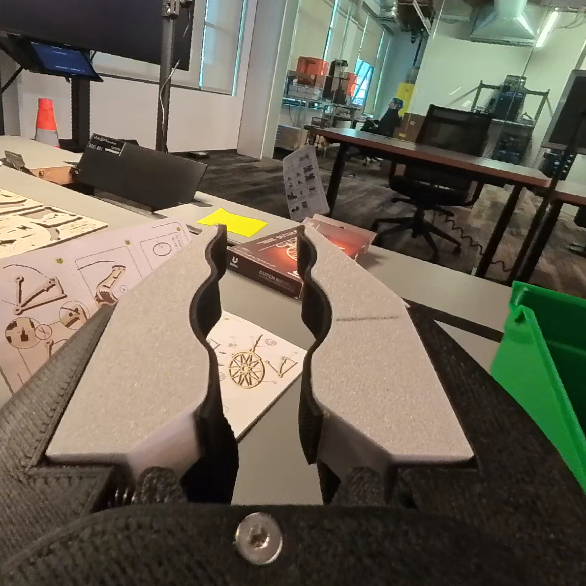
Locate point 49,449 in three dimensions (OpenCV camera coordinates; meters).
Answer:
(-0.040, 0.025, 0.064)

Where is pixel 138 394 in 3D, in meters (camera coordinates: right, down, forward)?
(-0.029, 0.018, 0.073)

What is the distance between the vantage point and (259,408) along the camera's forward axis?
0.788 ft

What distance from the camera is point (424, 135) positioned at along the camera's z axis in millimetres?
2969

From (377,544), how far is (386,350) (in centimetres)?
3.9

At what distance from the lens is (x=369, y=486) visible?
0.062m

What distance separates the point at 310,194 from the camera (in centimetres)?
245.2

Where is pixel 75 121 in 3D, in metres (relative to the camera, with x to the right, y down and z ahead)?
(-1.058, -0.834, 1.772)

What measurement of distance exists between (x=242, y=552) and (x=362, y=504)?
18mm

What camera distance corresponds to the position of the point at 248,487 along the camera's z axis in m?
0.195

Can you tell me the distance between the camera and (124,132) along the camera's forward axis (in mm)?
3507

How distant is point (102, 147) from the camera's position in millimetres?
657

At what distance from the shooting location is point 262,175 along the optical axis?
4387 mm

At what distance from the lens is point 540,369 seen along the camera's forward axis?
0.488 feet
